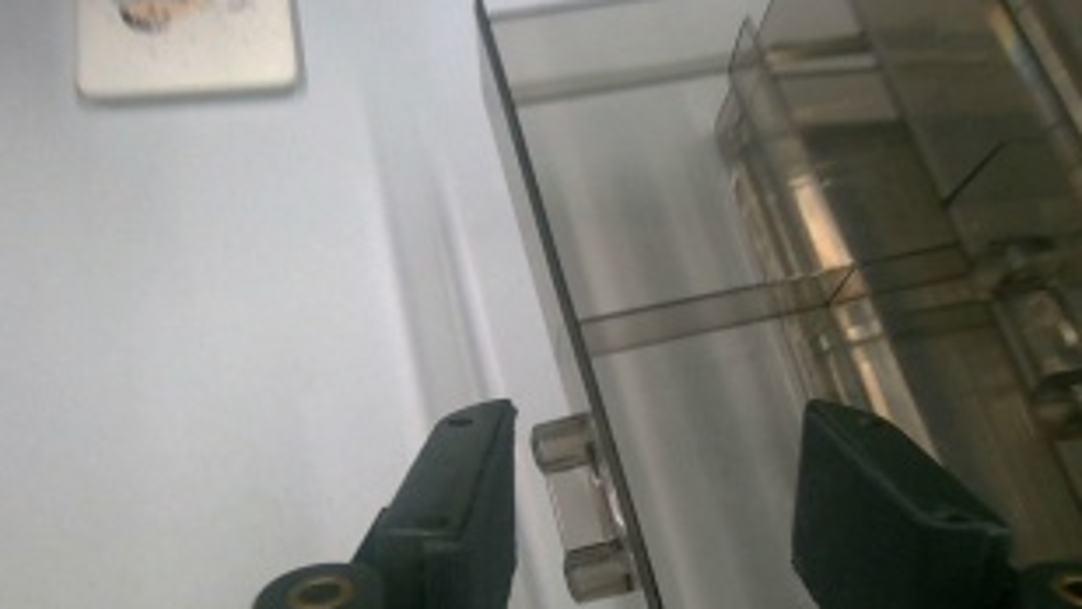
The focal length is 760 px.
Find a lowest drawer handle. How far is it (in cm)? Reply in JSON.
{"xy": [565, 446], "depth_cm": 14.5}
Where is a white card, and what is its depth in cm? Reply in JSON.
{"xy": [166, 43], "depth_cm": 21.7}
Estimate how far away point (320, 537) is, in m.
0.179
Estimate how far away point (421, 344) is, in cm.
20.1
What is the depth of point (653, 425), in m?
0.203
